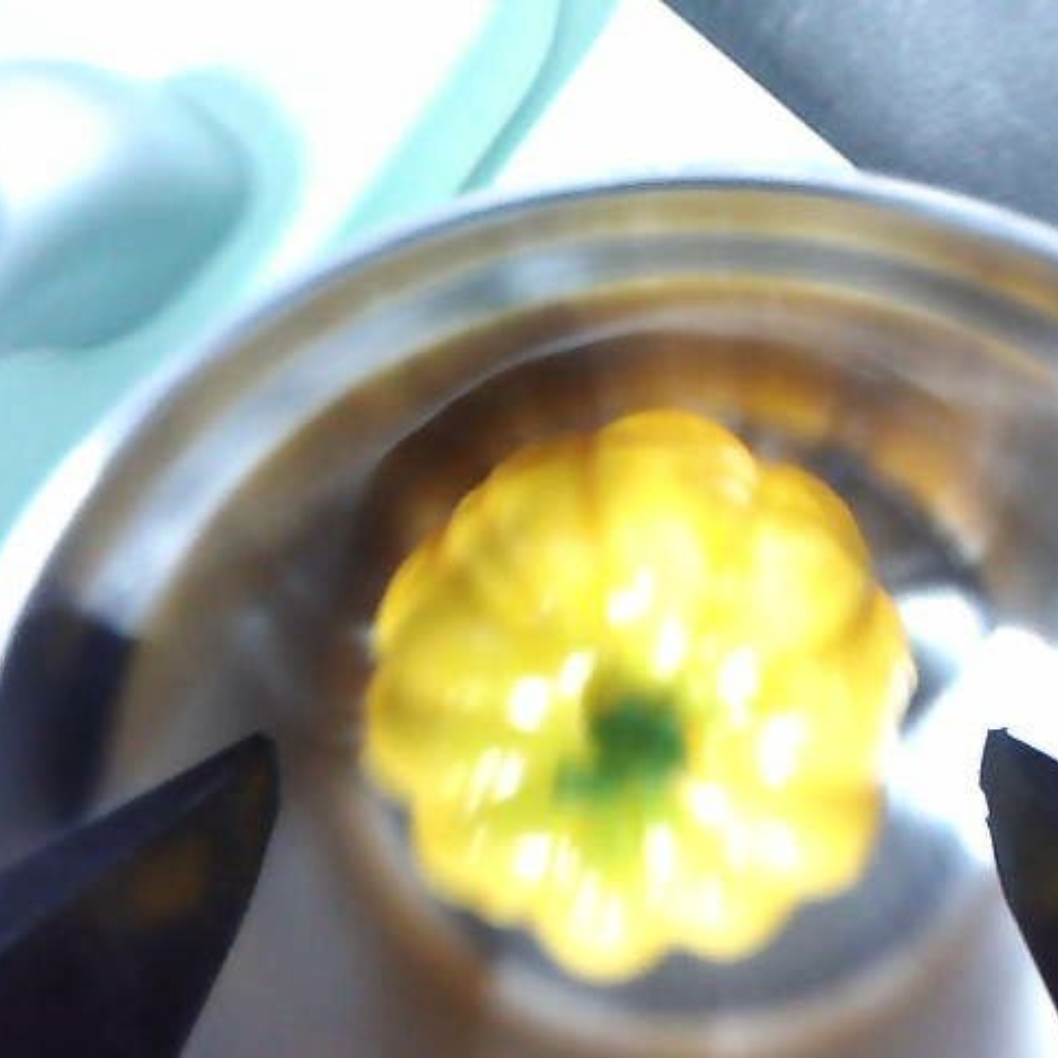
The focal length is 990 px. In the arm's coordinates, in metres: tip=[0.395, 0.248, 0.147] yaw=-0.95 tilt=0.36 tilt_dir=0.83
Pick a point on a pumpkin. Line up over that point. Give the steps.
Pumpkin: pixel (644, 691)
Going straight down, the gripper lands at: (638, 752)
Error right in the picture ~ 0.001 m
Error up in the picture ~ 0.008 m
Picture right, in the arm's axes = (cos(yaw), sin(yaw)) = (cos(-0.95), sin(-0.95)) = (0.582, -0.813)
Picture up, in the arm's axes = (-sin(yaw), cos(yaw)) = (0.813, 0.582)
Move = error right * picture right + error up * picture up = 0.001 * (0.582, -0.813) + 0.008 * (0.813, 0.582) = (0.007, 0.004) m
Target = tip + move = (0.395, 0.248) + (0.007, 0.004) = (0.402, 0.252) m
Distance to move = sqrt(0.007**2 + 0.004**2) = 0.008 m
Already lined up (within 0.02 m)? 0.008 < 0.02, so yes
